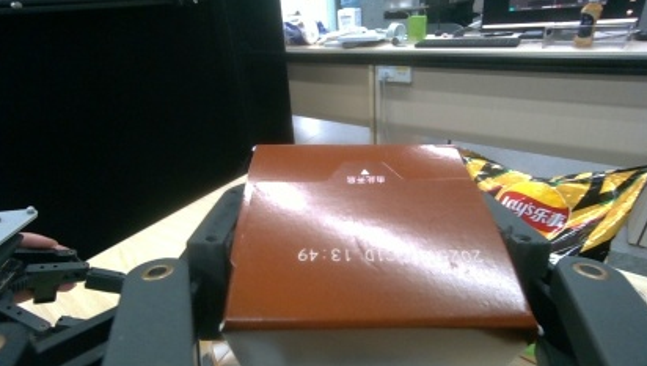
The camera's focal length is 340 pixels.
| the point at (55,175)/the point at (305,283) closer to camera | The point at (305,283). |
| deeper object, the point at (322,296) vs the point at (459,123) | The point at (459,123). |
| range to the point at (134,21) | 120.3 cm. |
| depth to the point at (460,76) | 147.2 cm. |
| the point at (274,285) depth estimate | 6.6 cm. |
| d(the point at (322,296), the point at (55,175)) | 135.4 cm. |
| estimated 3D distance, the point at (459,123) to the point at (460,76) | 21.4 cm. |
